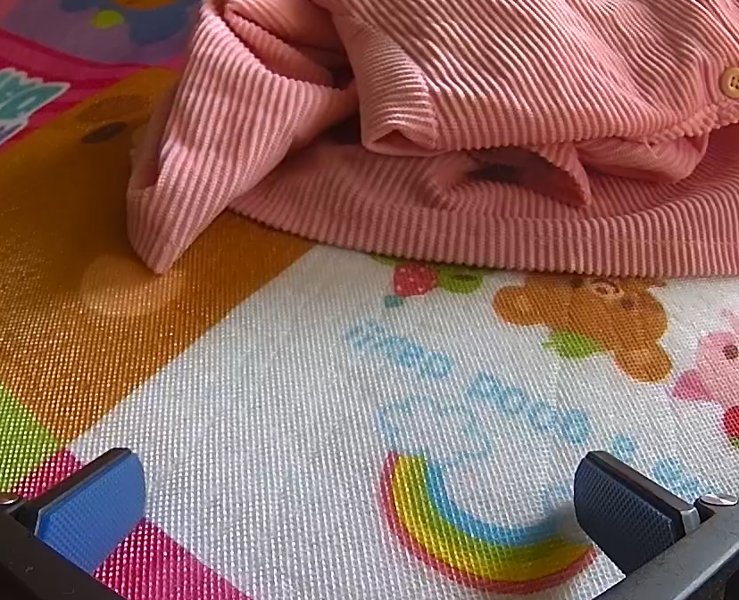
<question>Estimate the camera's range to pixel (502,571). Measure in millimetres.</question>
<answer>Roughly 135 millimetres.</answer>
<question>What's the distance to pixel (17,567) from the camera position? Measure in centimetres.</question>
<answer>The camera is 7.3 centimetres from pixel (17,567).</answer>
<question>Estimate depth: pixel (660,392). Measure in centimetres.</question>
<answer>Somewhere near 17.6 centimetres.</answer>
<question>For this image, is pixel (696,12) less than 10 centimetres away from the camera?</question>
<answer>no</answer>
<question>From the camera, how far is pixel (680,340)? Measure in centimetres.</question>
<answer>It's 19.3 centimetres away.</answer>
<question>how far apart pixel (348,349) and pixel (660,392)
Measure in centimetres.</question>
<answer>~9.0 centimetres</answer>
